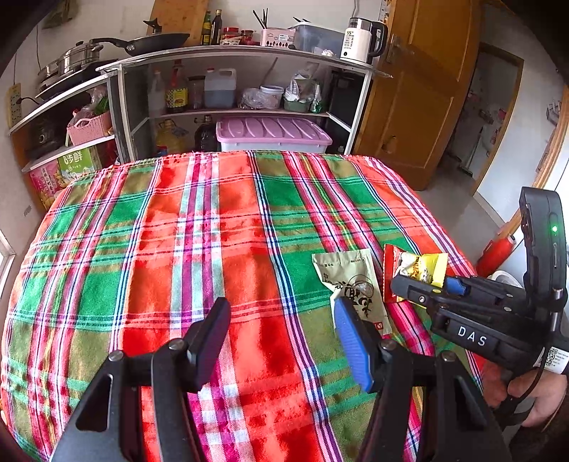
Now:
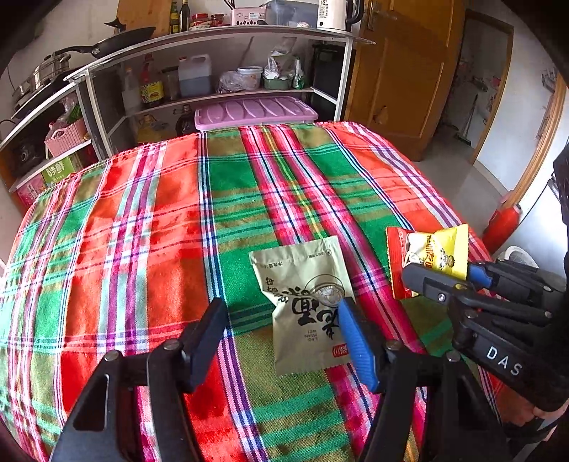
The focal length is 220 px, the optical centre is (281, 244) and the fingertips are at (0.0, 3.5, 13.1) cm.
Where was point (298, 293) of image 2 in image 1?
[346, 285]
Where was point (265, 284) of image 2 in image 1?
[323, 277]
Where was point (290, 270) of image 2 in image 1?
[339, 269]
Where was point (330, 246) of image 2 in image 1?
[365, 255]
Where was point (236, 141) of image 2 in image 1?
[281, 164]
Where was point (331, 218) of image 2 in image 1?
[360, 236]
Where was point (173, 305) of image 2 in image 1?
[248, 289]
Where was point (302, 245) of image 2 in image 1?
[345, 253]
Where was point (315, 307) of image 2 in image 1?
[357, 294]
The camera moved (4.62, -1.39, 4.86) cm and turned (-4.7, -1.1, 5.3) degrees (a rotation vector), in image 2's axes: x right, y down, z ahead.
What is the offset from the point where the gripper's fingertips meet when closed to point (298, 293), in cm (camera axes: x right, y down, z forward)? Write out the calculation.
In image 1: (346, 285)
Lens distortion: small
Corrected for the turn = (346, 285) rotated by (4.7, 1.1, -5.3) degrees = (353, 260)
Parallax in x = 353 - 298 = 55 px
Pixels from centre = 353 - 281 = 72 px
Depth = (focal length * move right - pixels from centre * move ahead) / parallax = (220 * 4.62 - 72 * 4.86) / 55 = (1016.4 - 349.92) / 55 = 666.48 / 55 = 12.1 cm
Right of the camera = (x - centre x) * depth / focal length = (298 - 281) * 12.1 / 220 = 0.9 cm
Down from the camera = (y - centre y) * depth / focal length = (293 - 244) * 12.1 / 220 = 2.7 cm
From the fingertips = (right, down, depth) - fingertips = (0.9, 2.7, 12.1) - (0.0, 3.5, 13.1) = (0.9, -0.8, -1.0) cm
Between the fingers? yes
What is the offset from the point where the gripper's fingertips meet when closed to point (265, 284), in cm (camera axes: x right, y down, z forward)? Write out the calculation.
In image 1: (323, 277)
Lens distortion: small
Corrected for the turn = (323, 277) rotated by (4.7, 1.1, -5.3) degrees = (329, 255)
Parallax in x = 329 - 265 = 64 px
Pixels from centre = 329 - 281 = 48 px
Depth = (focal length * move right - pixels from centre * move ahead) / parallax = (220 * 4.62 - 48 * 4.86) / 64 = (1016.4 - 233.28) / 64 = 783.12 / 64 = 12.2 cm
Right of the camera = (x - centre x) * depth / focal length = (265 - 281) * 12.2 / 220 = -0.9 cm
Down from the camera = (y - centre y) * depth / focal length = (284 - 244) * 12.2 / 220 = 2.2 cm
From the fingertips = (right, down, depth) - fingertips = (-0.9, 2.2, 12.2) - (0.0, 3.5, 13.1) = (-0.9, -1.3, -0.9) cm
Between the fingers? maybe
